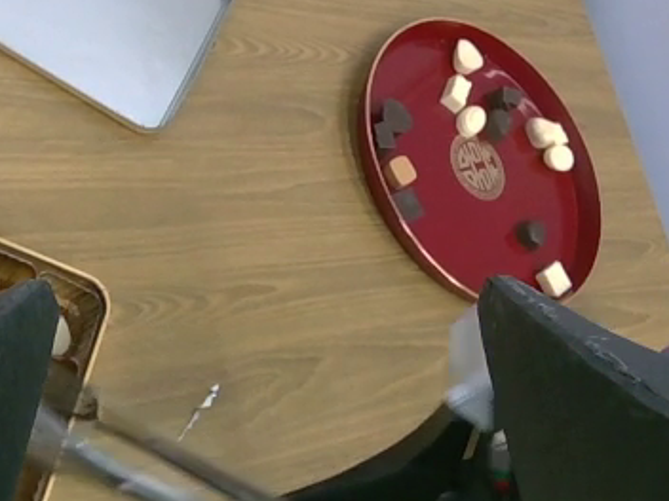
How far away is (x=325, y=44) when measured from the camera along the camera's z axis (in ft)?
2.21

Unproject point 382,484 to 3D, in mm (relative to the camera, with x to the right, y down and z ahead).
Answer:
(20, 102, 334)

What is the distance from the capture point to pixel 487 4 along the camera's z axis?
840mm

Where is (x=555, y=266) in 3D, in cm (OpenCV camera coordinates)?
(20.9, 1.4, 72.6)

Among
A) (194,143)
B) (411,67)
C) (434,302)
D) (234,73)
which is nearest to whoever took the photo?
(194,143)

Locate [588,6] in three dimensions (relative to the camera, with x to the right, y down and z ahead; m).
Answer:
(0.342, -0.331, 1.014)

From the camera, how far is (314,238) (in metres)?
0.60

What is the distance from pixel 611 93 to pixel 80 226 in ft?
2.28

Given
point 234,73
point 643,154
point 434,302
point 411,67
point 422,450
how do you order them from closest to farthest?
point 422,450 → point 234,73 → point 434,302 → point 411,67 → point 643,154

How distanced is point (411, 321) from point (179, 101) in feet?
0.86

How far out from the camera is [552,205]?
0.78 metres

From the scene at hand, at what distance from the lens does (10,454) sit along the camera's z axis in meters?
0.12

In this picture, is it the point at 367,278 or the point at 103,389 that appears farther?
the point at 367,278

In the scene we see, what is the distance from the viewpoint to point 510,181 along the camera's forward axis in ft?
2.47

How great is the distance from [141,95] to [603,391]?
0.50 meters

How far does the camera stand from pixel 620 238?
839 millimetres

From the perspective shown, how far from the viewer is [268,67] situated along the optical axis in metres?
0.63

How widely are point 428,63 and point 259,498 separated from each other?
50.8 centimetres

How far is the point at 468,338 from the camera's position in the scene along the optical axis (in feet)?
0.87

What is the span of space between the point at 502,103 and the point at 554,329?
68.2cm

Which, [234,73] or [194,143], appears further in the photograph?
[234,73]

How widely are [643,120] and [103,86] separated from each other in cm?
71.3
